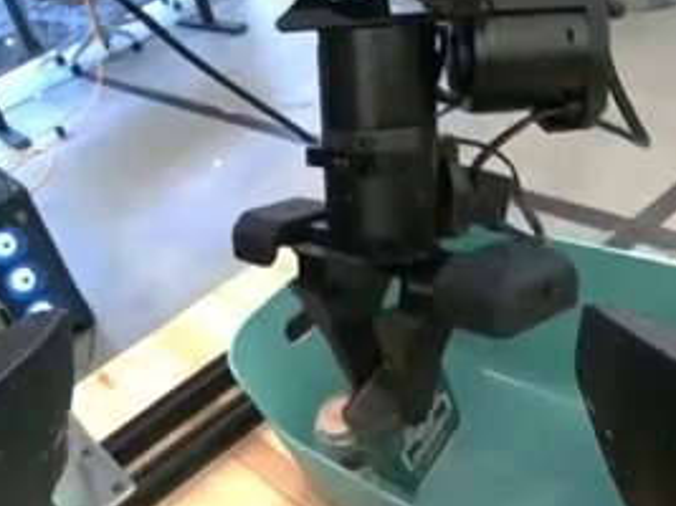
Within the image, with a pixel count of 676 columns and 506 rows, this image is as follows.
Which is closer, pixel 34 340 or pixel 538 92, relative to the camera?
pixel 34 340

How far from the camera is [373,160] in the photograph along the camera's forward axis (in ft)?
1.26

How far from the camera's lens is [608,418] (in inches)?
4.09

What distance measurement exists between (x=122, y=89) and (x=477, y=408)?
3.88 meters

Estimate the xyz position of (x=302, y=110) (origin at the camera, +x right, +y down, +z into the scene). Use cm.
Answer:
(-14.6, -56.8, 324.6)

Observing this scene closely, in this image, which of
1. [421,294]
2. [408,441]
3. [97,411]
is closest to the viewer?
[421,294]

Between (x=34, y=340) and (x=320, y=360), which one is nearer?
(x=34, y=340)

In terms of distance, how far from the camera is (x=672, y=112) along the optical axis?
8.376 feet

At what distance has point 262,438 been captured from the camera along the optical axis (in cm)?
61.4

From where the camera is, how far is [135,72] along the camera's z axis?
4327 mm

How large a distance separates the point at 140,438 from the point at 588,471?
31.7 cm

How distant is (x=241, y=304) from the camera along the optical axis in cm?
75.3

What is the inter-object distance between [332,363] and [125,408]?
20.4cm

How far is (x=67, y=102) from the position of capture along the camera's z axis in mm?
4117

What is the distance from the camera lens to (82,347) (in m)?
2.33

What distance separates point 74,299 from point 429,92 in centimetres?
206.4

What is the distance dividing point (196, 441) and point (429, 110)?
13.02 inches

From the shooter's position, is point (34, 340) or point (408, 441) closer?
point (34, 340)

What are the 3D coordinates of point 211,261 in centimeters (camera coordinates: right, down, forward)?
(-39.5, 2.6, 253.2)

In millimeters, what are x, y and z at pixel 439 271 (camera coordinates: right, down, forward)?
(47, 9, 397)

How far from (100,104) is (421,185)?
4.04 meters

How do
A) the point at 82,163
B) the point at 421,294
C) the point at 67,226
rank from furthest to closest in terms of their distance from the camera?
1. the point at 82,163
2. the point at 67,226
3. the point at 421,294

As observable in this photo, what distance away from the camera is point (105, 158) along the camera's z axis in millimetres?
3490
